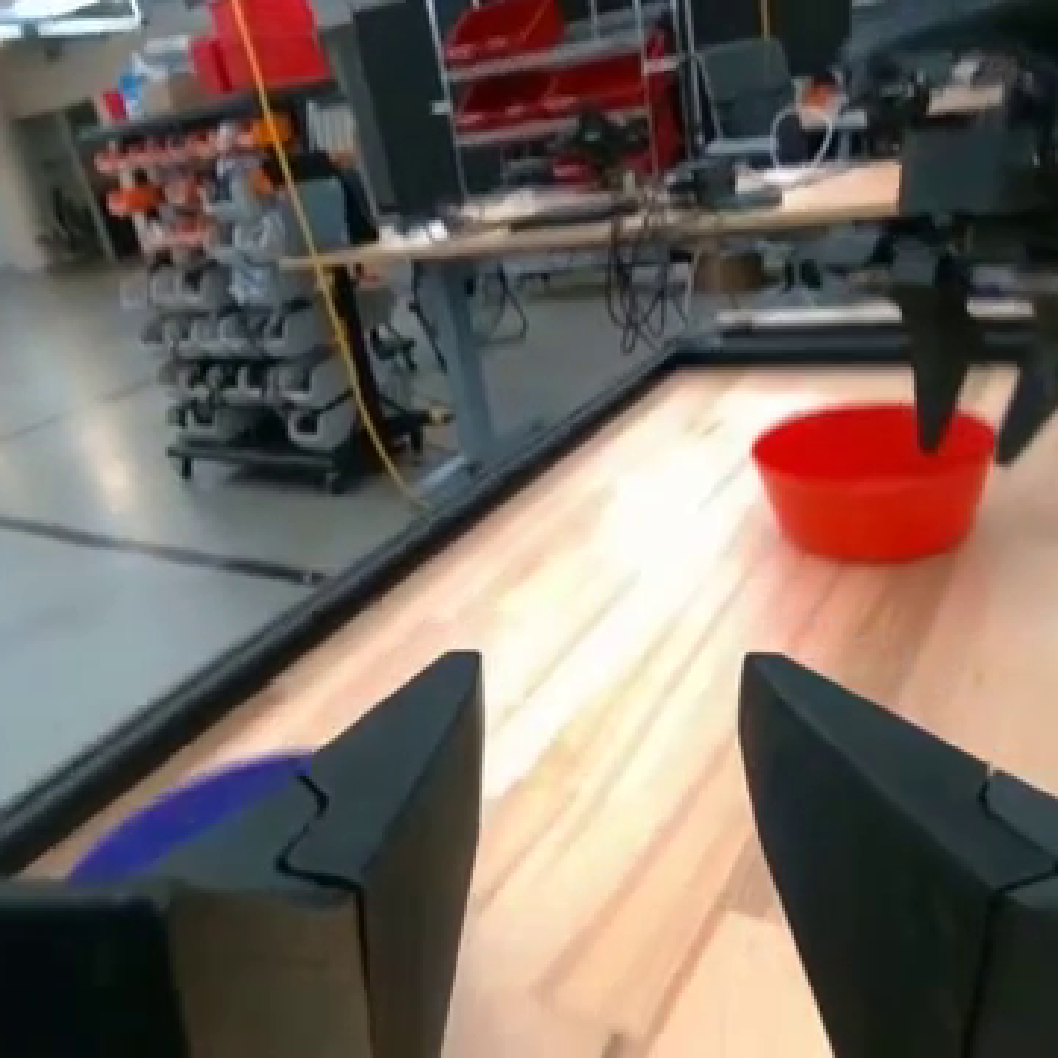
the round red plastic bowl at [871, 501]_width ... 105 millimetres
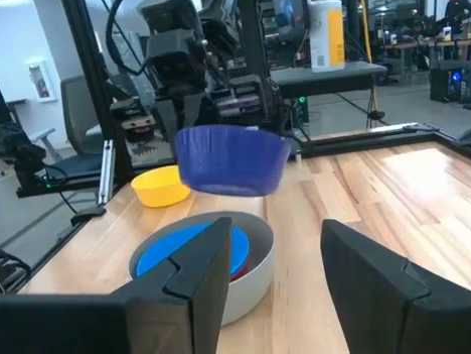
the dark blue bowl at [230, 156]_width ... 56 millimetres
